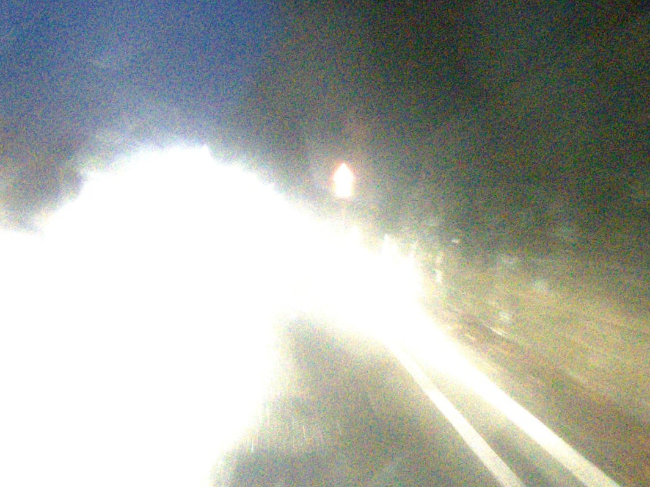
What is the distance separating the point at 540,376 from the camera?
8389mm

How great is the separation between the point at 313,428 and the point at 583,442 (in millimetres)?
1853

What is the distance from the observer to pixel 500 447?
648 centimetres

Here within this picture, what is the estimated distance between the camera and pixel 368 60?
41933 millimetres

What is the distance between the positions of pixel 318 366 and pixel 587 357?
2679mm

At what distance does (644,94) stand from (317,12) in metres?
24.0

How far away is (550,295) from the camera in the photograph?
378 inches

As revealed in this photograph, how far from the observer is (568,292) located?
899cm

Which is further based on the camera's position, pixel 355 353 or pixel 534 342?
pixel 355 353

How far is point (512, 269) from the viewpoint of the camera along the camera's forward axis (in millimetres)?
11279

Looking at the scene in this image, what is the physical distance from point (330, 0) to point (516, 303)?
20.7 meters

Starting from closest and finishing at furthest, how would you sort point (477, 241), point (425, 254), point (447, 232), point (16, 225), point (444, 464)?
1. point (444, 464)
2. point (16, 225)
3. point (477, 241)
4. point (447, 232)
5. point (425, 254)

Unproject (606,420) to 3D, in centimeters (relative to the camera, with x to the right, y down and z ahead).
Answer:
(193, 115, 684)

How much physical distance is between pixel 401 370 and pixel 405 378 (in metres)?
0.44

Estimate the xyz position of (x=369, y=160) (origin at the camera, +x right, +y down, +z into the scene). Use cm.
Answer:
(203, -361, 4457)

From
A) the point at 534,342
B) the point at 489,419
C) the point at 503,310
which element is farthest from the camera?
the point at 503,310

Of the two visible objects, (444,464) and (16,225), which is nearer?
(444,464)

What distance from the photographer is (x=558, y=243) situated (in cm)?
949

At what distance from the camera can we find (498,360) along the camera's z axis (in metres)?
9.41

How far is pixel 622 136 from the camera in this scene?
8.11m

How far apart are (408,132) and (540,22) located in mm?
19762

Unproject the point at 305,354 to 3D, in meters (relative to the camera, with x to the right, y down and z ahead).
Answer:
(-0.21, 1.14, 10.68)
